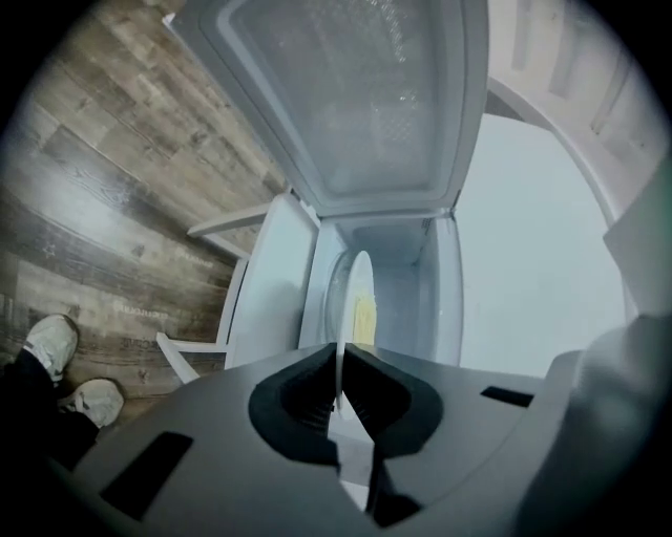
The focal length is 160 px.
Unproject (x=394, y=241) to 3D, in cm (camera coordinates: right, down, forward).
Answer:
(13.1, -5.9, 35.7)

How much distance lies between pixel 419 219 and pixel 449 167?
0.336 ft

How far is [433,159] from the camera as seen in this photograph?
14.7 centimetres

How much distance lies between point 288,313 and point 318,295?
57mm

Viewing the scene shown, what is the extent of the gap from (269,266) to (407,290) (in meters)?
0.40

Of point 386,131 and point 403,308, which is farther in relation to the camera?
point 403,308

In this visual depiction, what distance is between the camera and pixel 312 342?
0.23m

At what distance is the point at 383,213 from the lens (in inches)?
9.98

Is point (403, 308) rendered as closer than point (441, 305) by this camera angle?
No

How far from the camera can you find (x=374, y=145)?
150 millimetres

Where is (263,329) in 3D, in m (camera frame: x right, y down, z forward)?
(-0.101, 0.085, 0.194)

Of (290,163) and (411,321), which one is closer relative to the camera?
(290,163)

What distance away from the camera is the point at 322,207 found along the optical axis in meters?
0.26

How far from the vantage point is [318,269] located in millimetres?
274

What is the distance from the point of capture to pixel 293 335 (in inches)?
9.66

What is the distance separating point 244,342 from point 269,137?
0.815 ft

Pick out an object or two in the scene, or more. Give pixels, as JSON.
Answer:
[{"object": "plate", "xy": [352, 296]}]

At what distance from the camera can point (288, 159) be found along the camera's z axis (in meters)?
0.18
